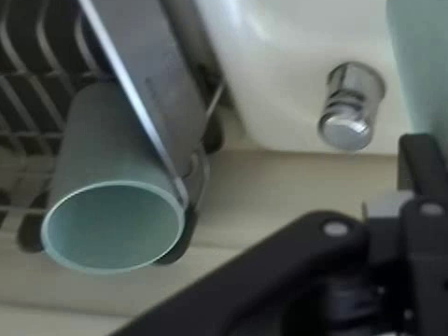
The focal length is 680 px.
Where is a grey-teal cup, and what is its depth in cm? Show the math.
Pixel: (112, 227)
Opposite edges: (55, 168), (177, 196)
Size in pixels = √((177 − 55)² + (196 − 168)²) = 125 px
Actual size ≈ 8.5 cm
Distance from the camera = focal length × actual size / size in pixels = 680 × 8.5 / 125 = 46.2 cm
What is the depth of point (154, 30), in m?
0.450
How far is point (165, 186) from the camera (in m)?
0.455
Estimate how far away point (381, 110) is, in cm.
58.7
